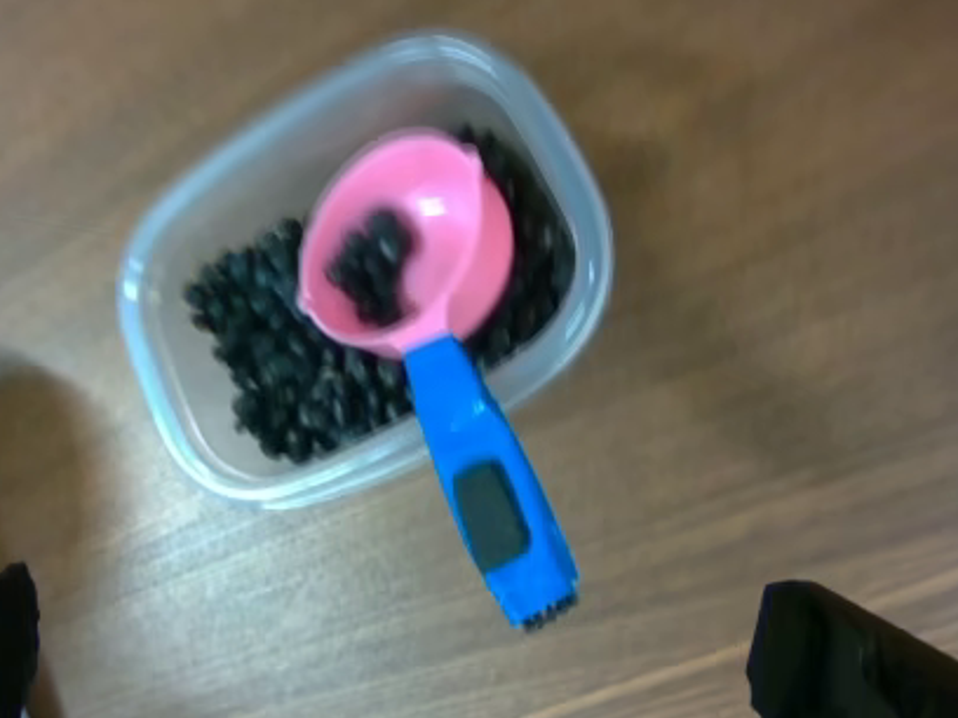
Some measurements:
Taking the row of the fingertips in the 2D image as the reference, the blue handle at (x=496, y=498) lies above it.
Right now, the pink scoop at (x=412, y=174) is 195 mm from the gripper tips.
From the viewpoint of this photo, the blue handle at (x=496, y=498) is 194 mm away.
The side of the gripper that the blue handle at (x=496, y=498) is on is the right.
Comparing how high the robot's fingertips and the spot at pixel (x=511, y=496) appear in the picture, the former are lower.
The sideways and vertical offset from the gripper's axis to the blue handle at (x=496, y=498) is 22 mm right and 47 mm down.
